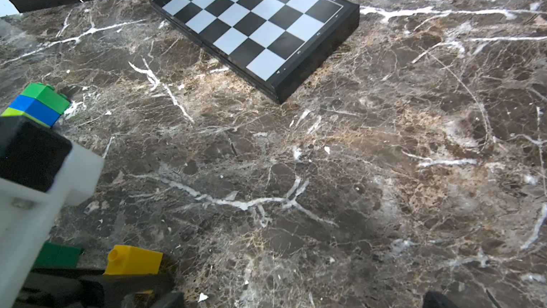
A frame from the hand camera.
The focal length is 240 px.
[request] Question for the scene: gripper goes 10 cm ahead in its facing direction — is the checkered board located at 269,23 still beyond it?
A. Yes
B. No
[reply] A
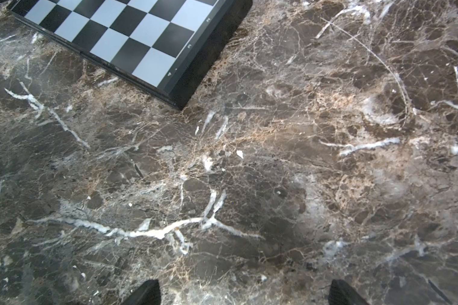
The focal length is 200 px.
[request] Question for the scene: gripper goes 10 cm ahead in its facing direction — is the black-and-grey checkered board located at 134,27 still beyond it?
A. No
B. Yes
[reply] B
